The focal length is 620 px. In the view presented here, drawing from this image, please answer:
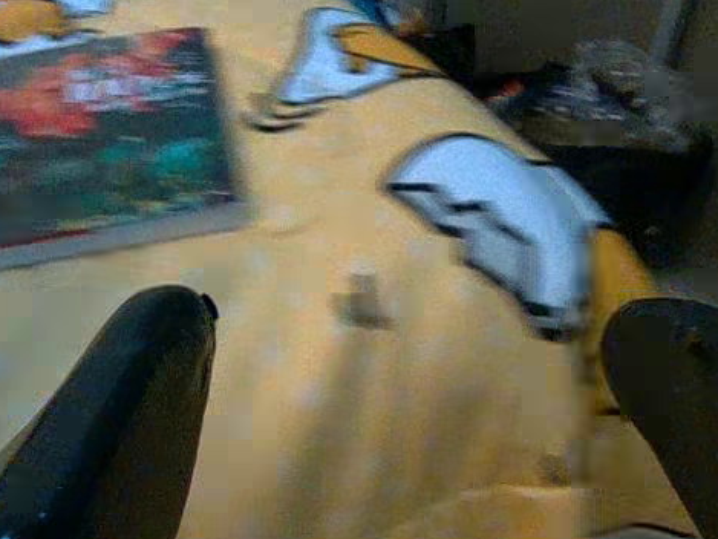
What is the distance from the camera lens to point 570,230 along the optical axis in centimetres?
31.9

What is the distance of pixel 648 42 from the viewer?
1.017 metres

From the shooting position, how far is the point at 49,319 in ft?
0.835

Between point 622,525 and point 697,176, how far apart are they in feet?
2.273

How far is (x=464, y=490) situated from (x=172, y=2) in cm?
42.4

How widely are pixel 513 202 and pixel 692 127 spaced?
77.2cm

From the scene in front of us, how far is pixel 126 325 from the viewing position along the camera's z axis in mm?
82

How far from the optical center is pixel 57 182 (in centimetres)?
30.2

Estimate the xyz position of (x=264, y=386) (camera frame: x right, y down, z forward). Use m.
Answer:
(-0.038, 0.047, 0.251)

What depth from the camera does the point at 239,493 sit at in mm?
245

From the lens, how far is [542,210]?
1.034ft

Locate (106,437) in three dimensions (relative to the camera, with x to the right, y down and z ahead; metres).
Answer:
(-0.025, 0.017, 0.064)

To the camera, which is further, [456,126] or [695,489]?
[456,126]

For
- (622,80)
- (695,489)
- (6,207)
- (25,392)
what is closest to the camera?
(695,489)

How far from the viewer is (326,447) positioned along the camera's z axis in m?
0.257

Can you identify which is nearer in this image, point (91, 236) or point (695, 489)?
point (695, 489)

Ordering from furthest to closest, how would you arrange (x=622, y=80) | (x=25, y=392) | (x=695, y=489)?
(x=622, y=80) → (x=25, y=392) → (x=695, y=489)

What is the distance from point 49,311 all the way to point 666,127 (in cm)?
91.3

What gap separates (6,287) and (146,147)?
0.098 meters

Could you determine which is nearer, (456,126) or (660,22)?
(456,126)

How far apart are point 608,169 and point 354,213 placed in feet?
2.334

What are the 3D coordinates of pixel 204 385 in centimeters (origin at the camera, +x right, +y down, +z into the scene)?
(-2.4, 1.8, 9.9)

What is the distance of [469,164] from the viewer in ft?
1.048
